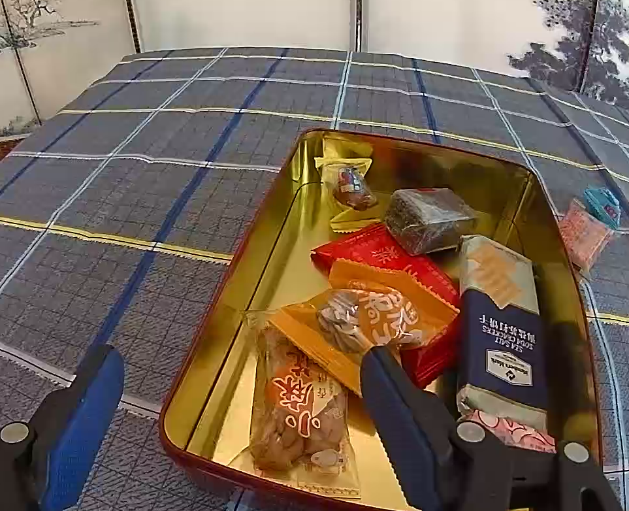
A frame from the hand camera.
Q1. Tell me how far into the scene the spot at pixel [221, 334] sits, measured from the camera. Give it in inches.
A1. about 7.0 in

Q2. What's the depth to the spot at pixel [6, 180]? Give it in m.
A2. about 0.320 m

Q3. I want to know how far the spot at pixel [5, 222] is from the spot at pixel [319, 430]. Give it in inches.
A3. about 12.2 in

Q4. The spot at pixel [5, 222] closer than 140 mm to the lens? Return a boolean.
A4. false

